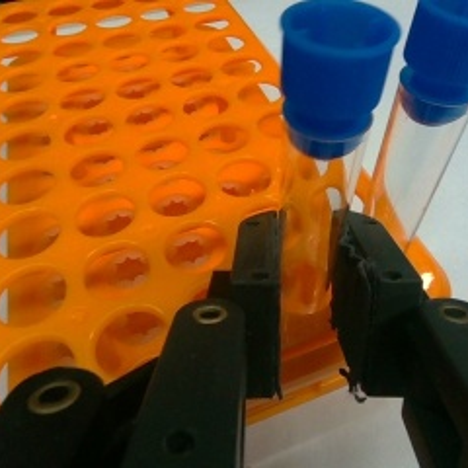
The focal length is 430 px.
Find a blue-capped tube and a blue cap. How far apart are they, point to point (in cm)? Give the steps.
Blue-capped tube: at (461, 32), depth ≈ 6.3 cm
Blue cap: at (340, 34), depth ≈ 5.7 cm
Offset in the image plane ≈ 2.0 cm
Depth offset = 6.3 − 5.7 = 0.6 cm
Distance = √(offset in the image plane² + depth offset²) = √(2.0² + 0.6²) = 2.1 cm
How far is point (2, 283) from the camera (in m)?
0.115
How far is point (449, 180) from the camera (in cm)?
21.1
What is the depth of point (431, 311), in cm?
7.2
